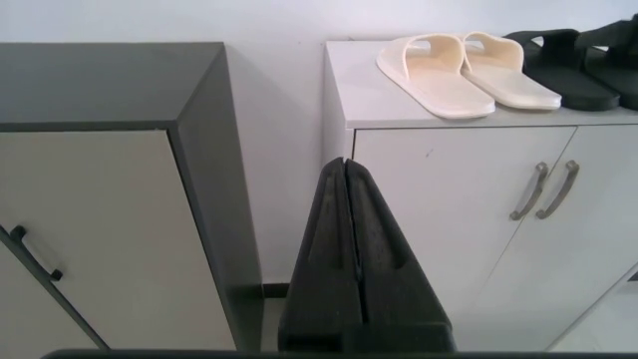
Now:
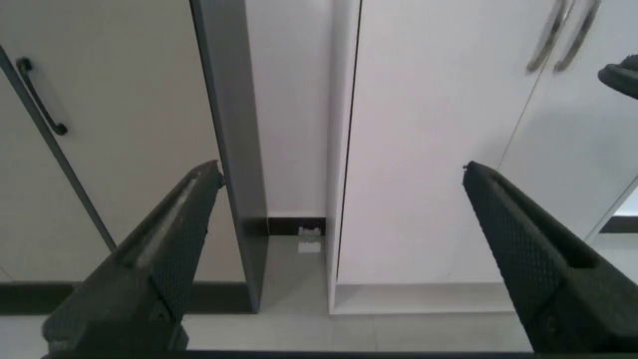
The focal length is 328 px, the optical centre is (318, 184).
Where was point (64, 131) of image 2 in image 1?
[59, 277]
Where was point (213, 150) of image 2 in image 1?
[205, 274]
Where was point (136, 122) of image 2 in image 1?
[128, 260]
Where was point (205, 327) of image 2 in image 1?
out of view
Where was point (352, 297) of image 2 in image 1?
out of view
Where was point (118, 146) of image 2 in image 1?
[112, 278]
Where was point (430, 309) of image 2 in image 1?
out of view
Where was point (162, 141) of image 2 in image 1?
[155, 271]
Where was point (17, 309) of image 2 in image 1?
out of view
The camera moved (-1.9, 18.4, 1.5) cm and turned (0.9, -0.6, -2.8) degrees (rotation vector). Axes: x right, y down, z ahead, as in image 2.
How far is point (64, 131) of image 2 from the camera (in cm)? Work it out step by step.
In image 1: (59, 277)
Lens distortion: small
Corrected for the turn = (59, 277) rotated by (-0.9, 0.6, 2.8) degrees = (59, 269)
Shift in y = 269 - 131 = 138 px
Pixels from centre = 269 - 184 = 85 px
Depth = (focal length * move down - pixels from centre * move ahead) / shift = (328 * 18.4 - 85 * 1.5) / 138 = (6035.2 - 127.5) / 138 = 5907.7 / 138 = 42.8 cm
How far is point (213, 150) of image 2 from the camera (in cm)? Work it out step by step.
In image 1: (205, 274)
Lens distortion: small
Corrected for the turn = (205, 274) rotated by (-0.9, 0.6, 2.8) degrees = (204, 274)
Shift in y = 274 - 150 = 124 px
Pixels from centre = 274 - 184 = 90 px
Depth = (focal length * move down - pixels from centre * move ahead) / shift = (328 * 18.4 - 90 * 1.5) / 124 = (6035.2 - 135) / 124 = 5900.2 / 124 = 47.6 cm
